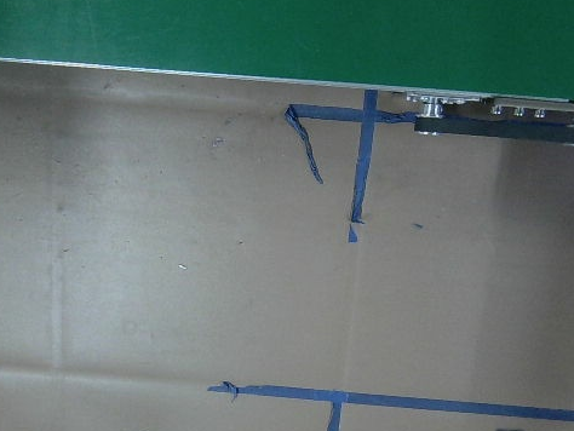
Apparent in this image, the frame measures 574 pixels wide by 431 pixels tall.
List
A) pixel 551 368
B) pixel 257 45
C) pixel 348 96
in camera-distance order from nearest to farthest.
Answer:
pixel 257 45
pixel 348 96
pixel 551 368

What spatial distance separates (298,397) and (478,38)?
317 mm

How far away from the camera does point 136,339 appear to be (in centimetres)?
48.0

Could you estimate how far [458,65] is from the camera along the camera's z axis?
37.0cm

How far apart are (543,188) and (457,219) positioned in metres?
0.071

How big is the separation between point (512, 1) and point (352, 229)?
0.197m

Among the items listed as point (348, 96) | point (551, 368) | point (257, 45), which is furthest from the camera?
point (551, 368)

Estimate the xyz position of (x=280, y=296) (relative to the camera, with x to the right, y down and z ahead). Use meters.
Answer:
(-0.006, 0.068, 0.471)

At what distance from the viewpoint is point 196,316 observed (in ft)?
1.560

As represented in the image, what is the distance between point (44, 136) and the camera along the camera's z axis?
0.453 metres

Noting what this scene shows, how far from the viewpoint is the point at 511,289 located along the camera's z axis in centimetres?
46.7

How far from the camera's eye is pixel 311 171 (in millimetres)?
455

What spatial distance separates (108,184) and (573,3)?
0.357 metres

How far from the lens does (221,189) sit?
458 mm

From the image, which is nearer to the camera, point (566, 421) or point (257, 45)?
point (257, 45)

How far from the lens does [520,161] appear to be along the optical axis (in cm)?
45.1

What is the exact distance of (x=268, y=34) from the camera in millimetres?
370

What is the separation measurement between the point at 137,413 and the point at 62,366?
7.8cm

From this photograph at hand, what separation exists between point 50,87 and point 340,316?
0.299 metres

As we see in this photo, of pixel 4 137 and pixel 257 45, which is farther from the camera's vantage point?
pixel 4 137

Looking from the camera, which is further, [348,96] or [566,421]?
[566,421]

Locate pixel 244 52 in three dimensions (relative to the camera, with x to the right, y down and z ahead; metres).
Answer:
(-0.028, -0.106, 0.371)

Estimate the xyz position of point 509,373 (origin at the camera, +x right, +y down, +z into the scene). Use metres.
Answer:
(0.190, 0.135, 0.479)
